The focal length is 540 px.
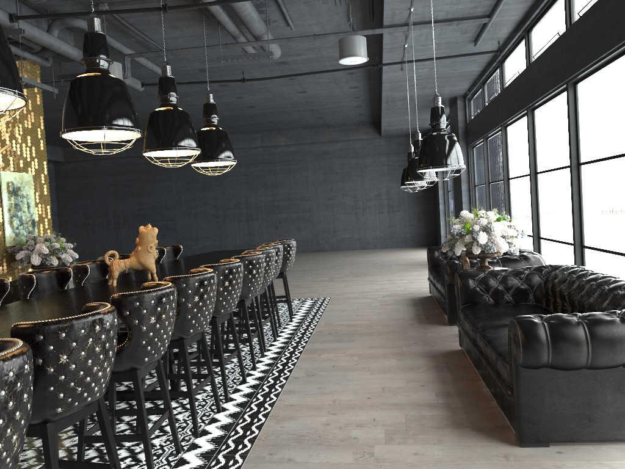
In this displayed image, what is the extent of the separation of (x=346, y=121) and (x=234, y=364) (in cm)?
1367

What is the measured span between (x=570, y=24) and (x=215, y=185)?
1509 cm

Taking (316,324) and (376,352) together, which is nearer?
(376,352)

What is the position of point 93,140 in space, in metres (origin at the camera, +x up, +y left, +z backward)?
(0.75, 1.85, -4.56)

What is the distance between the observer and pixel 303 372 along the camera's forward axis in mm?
4969

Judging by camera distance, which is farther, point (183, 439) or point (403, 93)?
point (403, 93)

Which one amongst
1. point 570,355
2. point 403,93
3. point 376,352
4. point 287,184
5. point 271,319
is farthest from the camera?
point 287,184

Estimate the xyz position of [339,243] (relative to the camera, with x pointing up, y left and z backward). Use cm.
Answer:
(-52, -93, -1895)

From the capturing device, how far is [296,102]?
14.3 metres

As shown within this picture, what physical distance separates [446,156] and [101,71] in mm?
2775

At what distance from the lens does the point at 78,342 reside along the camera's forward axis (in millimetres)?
2248

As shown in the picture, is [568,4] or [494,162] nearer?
[568,4]

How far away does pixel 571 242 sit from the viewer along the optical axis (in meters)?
6.11

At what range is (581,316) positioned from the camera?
3118mm

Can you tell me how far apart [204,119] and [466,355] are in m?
4.37

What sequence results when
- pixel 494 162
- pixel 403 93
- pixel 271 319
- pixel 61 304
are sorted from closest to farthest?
pixel 61 304
pixel 271 319
pixel 494 162
pixel 403 93

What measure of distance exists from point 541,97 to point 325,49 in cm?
432

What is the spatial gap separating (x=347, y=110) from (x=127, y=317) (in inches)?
539

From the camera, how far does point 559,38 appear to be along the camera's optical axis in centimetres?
582

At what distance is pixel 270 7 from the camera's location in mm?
7534

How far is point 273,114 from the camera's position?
15798mm

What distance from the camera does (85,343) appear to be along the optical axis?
228cm

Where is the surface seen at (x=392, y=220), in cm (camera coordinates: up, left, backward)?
(31, -277, -1870)
